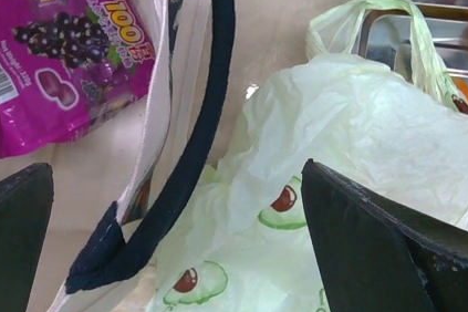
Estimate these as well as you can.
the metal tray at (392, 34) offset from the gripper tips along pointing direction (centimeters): 23
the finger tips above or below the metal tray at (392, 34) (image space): below
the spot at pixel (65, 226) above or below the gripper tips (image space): below
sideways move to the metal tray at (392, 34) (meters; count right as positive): 0.19
